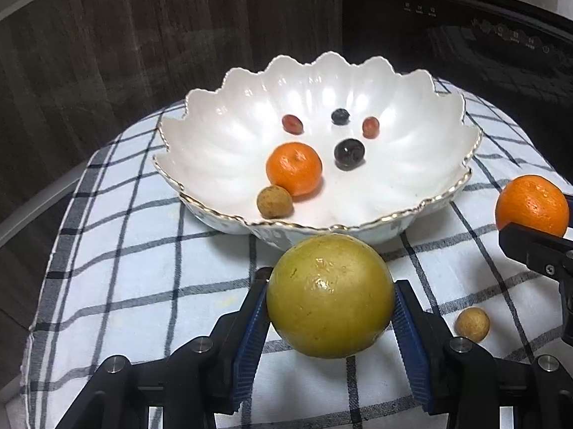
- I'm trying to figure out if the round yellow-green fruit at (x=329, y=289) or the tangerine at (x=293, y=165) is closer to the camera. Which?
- the round yellow-green fruit
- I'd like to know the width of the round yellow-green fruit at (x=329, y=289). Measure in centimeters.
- roughly 4.4cm
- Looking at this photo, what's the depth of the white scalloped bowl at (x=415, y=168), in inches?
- roughly 11.1in
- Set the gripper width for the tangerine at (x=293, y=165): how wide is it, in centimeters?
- roughly 4.6cm
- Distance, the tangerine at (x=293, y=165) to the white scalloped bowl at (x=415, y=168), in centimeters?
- roughly 11.7cm
